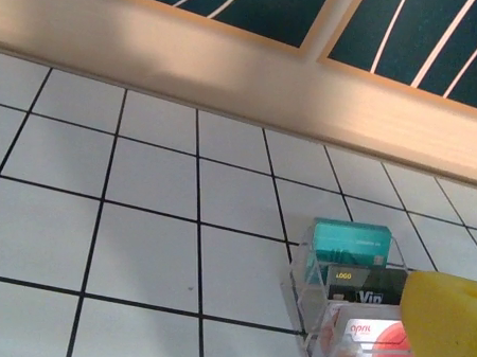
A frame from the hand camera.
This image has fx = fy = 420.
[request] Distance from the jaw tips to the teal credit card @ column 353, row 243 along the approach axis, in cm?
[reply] It's 23.1 centimeters.
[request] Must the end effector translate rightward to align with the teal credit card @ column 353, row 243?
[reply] Yes.
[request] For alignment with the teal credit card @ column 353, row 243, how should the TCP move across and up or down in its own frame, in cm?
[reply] You'd move 14.9 centimeters to the right and 18.2 centimeters down.
